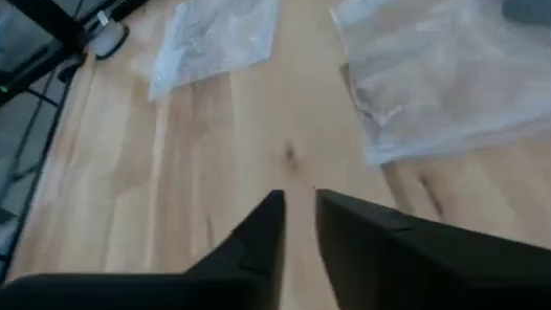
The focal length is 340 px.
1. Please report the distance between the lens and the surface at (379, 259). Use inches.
2.6 in.
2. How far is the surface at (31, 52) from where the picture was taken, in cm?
61.4 cm.
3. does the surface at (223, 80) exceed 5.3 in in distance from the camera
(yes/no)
Yes.
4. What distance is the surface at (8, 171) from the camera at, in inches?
17.8 in.
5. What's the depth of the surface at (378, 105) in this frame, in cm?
21.5 cm.
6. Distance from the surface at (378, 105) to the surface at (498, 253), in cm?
17.6 cm.
